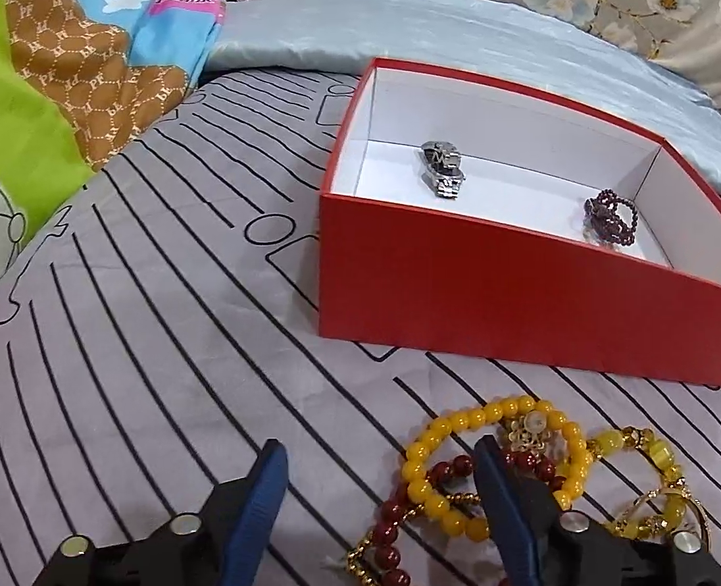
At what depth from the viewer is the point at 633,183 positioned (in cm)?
26.5

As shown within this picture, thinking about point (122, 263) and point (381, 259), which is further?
point (122, 263)

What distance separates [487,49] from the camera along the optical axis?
0.456 metres

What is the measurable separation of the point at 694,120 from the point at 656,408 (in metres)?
0.833

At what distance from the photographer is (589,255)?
0.362ft

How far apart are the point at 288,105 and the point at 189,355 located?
0.256 m

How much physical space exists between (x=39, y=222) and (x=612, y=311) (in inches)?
12.50

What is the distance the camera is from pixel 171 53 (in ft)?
1.132

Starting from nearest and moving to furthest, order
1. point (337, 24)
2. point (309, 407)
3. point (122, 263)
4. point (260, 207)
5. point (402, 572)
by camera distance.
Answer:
1. point (402, 572)
2. point (309, 407)
3. point (122, 263)
4. point (260, 207)
5. point (337, 24)

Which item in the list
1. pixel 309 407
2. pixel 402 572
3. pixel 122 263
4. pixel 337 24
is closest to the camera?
pixel 402 572

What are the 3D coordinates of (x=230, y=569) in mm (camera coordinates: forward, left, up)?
(60, 25, -51)

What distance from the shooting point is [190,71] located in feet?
1.169

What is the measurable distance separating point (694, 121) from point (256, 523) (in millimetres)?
947

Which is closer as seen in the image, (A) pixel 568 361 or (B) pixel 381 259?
(B) pixel 381 259

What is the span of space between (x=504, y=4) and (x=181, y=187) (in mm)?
1097

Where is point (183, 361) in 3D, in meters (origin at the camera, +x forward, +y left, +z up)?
(0.145, 0.069, -0.025)

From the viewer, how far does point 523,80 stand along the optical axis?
0.360 m

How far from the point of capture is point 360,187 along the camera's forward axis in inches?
9.23

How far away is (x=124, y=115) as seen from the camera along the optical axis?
1.073 ft

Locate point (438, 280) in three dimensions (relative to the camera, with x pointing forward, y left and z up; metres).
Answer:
(0.129, -0.025, 0.004)

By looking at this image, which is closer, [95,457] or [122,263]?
[95,457]

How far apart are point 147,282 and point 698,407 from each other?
0.281 m

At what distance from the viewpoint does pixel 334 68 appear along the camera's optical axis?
37.9cm
